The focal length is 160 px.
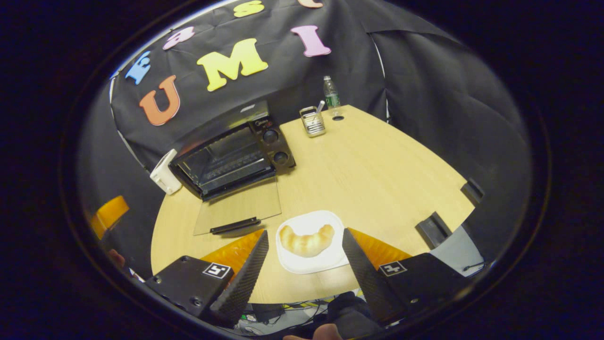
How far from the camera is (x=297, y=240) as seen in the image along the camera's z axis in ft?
0.84

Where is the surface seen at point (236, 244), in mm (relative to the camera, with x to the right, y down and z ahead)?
(-57, 70, 108)

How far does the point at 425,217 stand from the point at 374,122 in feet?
1.51

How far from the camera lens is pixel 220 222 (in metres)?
0.35

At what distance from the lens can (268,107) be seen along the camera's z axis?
0.39m

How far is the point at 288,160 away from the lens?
0.43 meters

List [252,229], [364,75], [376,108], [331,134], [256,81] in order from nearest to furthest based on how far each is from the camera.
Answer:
[252,229]
[331,134]
[256,81]
[364,75]
[376,108]

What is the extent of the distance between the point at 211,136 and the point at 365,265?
16.26 inches

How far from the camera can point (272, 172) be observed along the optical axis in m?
0.43

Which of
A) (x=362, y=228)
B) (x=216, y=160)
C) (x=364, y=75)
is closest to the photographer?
(x=362, y=228)

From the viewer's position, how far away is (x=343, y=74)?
691mm

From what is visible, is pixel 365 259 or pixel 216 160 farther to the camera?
pixel 216 160

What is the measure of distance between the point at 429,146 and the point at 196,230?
1.26 m

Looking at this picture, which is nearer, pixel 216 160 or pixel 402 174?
pixel 402 174

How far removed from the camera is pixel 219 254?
8.6 cm

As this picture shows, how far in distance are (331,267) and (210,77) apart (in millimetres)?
999

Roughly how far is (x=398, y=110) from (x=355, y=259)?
1.12 metres

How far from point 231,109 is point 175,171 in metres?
0.55

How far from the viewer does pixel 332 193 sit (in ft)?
1.12

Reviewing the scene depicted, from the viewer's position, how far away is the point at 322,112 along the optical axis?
734mm

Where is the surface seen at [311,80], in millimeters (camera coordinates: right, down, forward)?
(49, -588, 687)

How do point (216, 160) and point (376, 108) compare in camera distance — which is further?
point (376, 108)

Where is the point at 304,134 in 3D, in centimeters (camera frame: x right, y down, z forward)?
(0.5, -17.5, 58.6)
